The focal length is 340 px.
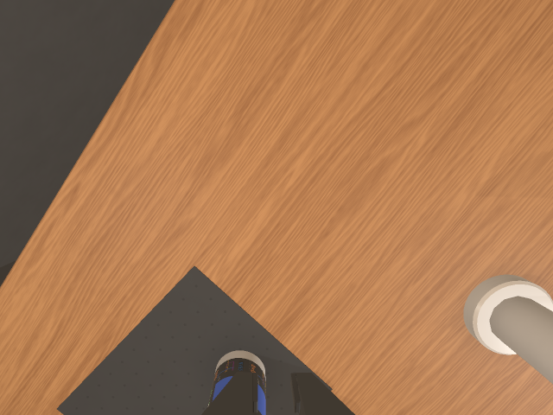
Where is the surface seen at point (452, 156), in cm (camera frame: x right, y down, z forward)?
(19.0, -5.6, 38.0)

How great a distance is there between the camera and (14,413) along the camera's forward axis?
0.418m

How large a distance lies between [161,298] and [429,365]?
0.338 metres

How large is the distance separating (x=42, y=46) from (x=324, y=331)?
1.929 ft

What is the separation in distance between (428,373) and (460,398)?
55 millimetres

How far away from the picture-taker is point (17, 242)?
81.2 cm

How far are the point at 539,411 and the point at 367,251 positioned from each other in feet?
0.992

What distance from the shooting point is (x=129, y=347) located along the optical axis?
1.332 feet

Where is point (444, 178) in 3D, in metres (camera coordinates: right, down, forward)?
(0.184, -0.032, 0.385)

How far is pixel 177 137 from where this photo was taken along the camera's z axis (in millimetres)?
365

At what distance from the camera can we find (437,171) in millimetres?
383

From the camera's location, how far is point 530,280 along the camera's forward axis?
0.410 m

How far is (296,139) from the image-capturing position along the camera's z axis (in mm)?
371

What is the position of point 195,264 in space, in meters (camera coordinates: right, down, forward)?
(-0.096, 0.068, 0.391)

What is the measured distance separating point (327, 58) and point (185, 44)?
15.0 centimetres

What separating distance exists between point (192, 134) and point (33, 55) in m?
0.345

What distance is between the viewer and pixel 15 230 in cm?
76.4

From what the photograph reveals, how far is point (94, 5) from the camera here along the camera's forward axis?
54.5cm
